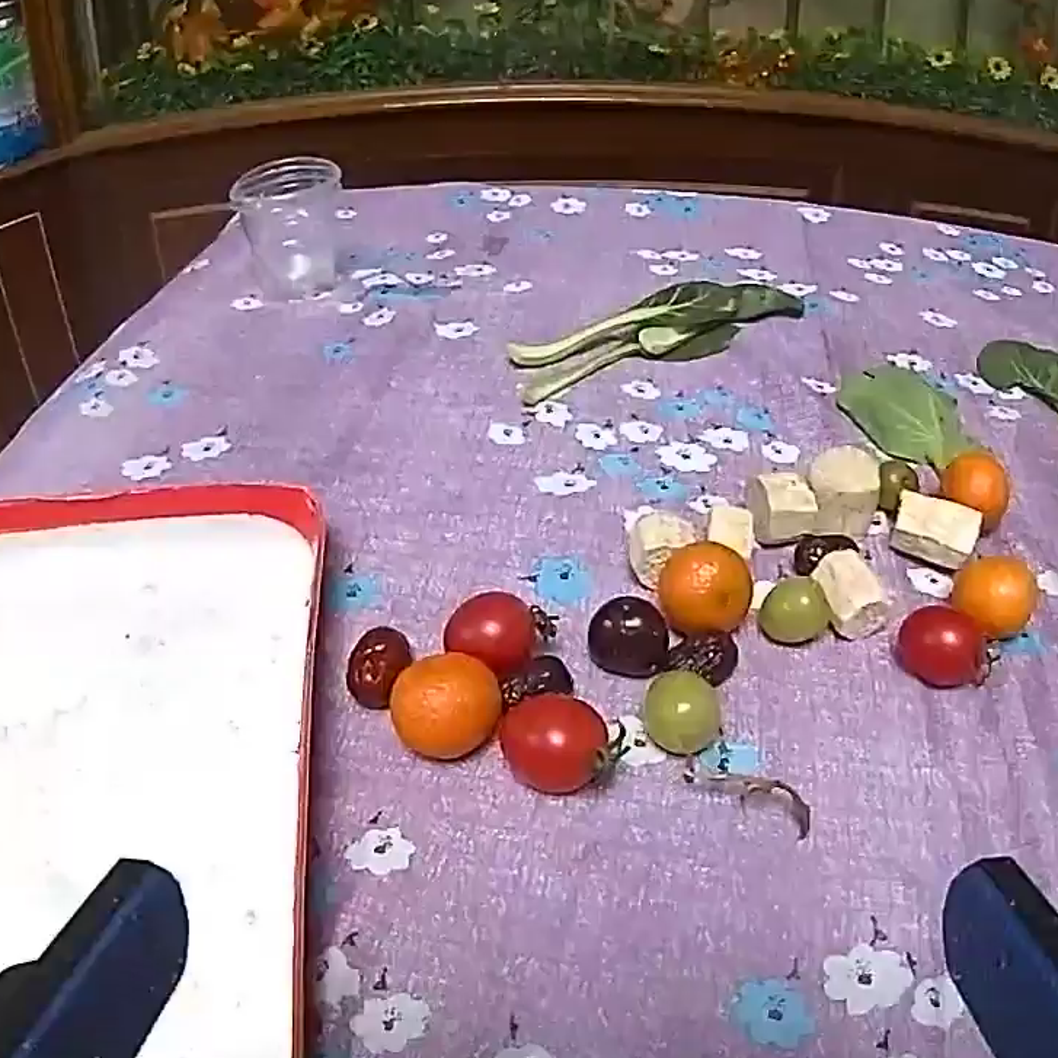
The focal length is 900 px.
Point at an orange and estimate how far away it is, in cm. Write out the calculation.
Pixel: (443, 700)
Endpoints: (392, 717), (499, 695)
Apparent span = sqrt((499 - 392)^2 + (717 - 695)^2) = 109 px
Actual span: about 3.5 cm
Depth = focal length * actual span / apparent span = 900 * 3.5 / 109 = 28.9 cm
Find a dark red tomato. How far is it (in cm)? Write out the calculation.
Pixel: (555, 741)
Endpoints: (533, 697), (579, 789)
Apparent span = sqrt((579 - 533)^2 + (789 - 697)^2) = 103 px
Actual span: about 3.2 cm
Depth = focal length * actual span / apparent span = 900 * 3.2 / 103 = 28.0 cm
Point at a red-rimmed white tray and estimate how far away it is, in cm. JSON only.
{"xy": [45, 687], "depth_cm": 30.4}
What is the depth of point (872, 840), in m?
0.27
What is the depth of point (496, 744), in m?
0.30
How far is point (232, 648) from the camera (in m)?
0.33
